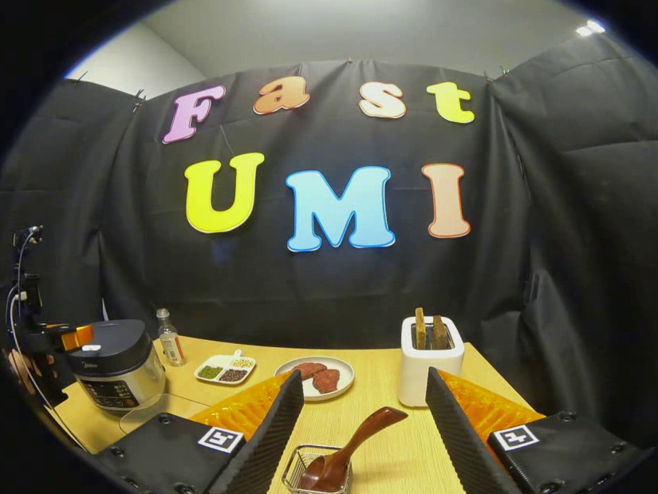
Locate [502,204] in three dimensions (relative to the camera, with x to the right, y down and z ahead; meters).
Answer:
(0.654, -0.201, 0.804)

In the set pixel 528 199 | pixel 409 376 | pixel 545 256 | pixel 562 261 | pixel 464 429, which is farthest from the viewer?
pixel 528 199

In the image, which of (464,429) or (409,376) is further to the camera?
(409,376)

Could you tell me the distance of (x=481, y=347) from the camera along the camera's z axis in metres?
0.807

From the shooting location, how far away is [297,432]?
0.358 m

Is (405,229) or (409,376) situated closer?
(409,376)

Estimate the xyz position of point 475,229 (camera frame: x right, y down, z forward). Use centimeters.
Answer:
(54.6, -8.5, 84.8)

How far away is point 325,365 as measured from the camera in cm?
61.1

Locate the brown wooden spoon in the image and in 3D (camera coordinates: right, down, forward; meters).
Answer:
[346, 454], at (0.007, 0.247, 0.184)

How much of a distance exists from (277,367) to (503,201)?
1020 mm

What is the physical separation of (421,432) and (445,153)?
1014 mm

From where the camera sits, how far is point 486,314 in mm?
824

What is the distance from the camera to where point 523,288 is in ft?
2.417

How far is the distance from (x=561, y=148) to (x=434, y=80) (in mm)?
708

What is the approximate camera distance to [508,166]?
31.06 inches

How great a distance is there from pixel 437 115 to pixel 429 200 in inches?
18.12

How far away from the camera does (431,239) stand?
85.7 cm

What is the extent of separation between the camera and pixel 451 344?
0.400m
